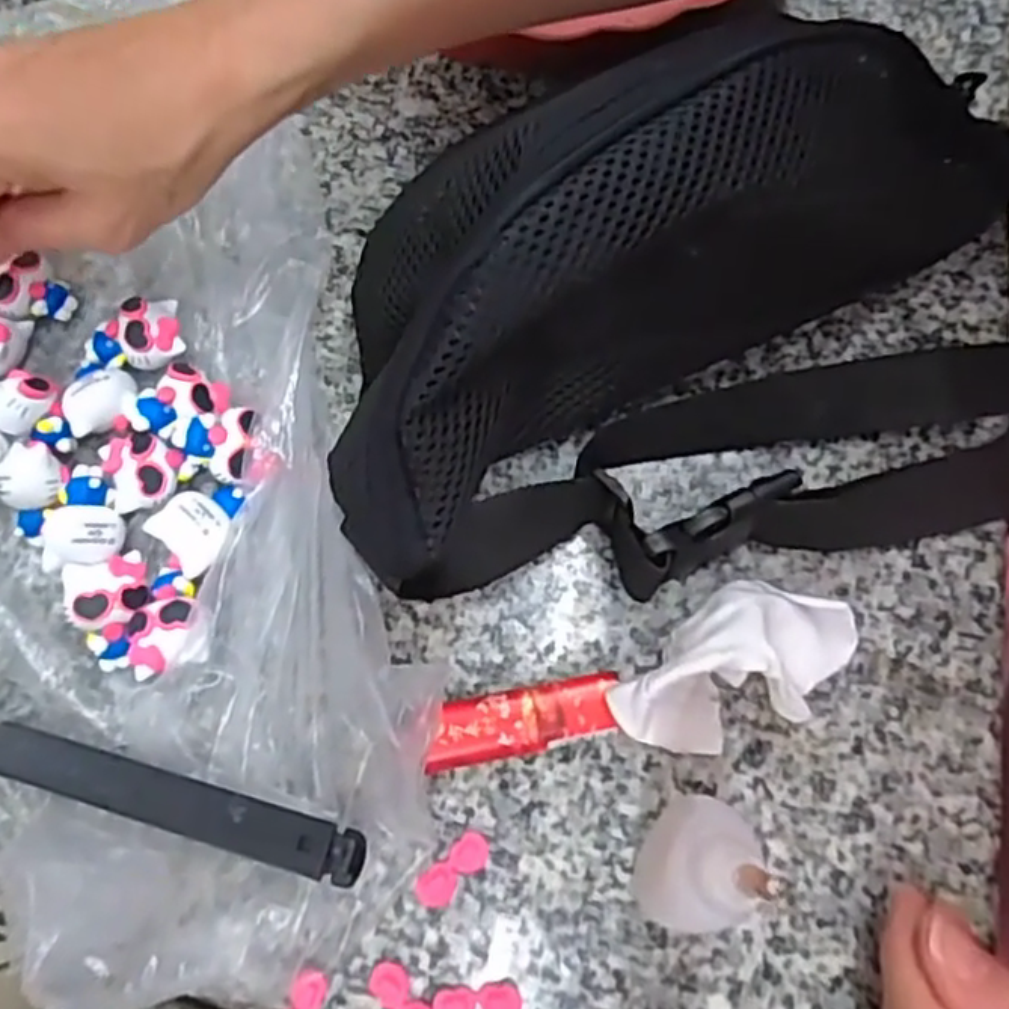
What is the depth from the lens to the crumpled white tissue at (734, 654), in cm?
27.4
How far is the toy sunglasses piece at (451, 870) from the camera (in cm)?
27.1
